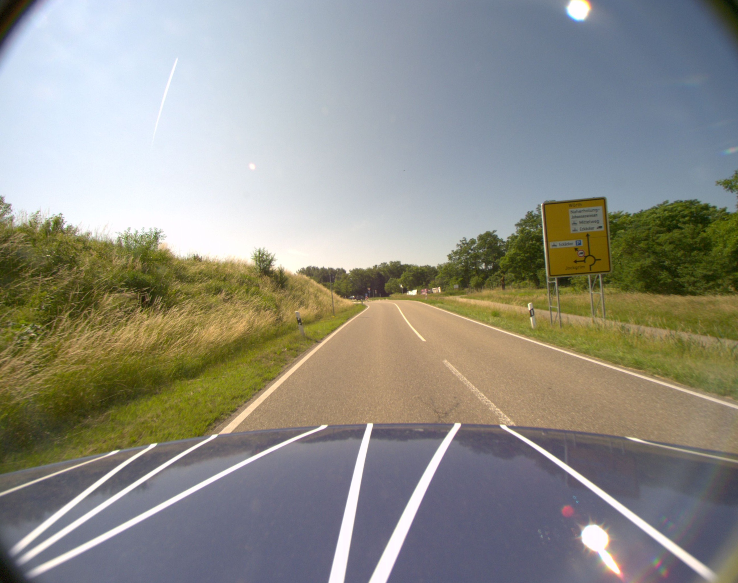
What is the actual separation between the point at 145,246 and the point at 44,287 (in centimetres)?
426

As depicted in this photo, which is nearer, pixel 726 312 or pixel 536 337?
pixel 536 337

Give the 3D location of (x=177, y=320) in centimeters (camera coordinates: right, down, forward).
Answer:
(-518, 71, 695)

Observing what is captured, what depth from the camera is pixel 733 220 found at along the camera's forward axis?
17531mm

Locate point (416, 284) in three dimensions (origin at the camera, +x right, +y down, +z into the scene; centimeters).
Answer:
(1327, -272, 7441)

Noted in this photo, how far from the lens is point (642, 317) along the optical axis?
14722mm

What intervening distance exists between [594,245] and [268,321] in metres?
13.0

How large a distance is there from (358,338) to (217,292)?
7.22 metres

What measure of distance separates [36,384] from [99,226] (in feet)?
35.3

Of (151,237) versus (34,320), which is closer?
(34,320)

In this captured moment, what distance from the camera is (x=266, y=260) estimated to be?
1940 centimetres

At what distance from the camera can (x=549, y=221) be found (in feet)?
32.4

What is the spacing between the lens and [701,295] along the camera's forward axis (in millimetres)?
18882

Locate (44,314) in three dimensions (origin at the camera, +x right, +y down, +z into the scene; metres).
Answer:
(-6.61, 0.42, 5.25)

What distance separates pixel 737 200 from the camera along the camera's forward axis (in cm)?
1845

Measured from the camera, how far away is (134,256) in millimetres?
9927

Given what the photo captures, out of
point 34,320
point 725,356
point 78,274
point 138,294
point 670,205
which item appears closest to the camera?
point 34,320

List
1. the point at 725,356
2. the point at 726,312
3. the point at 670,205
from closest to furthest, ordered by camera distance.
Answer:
the point at 725,356 < the point at 726,312 < the point at 670,205

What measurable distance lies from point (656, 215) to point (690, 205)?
1456 cm

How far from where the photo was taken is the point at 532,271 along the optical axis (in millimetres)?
48150

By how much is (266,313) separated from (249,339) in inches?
147

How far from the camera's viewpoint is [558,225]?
9853mm

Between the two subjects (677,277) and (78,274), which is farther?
(677,277)
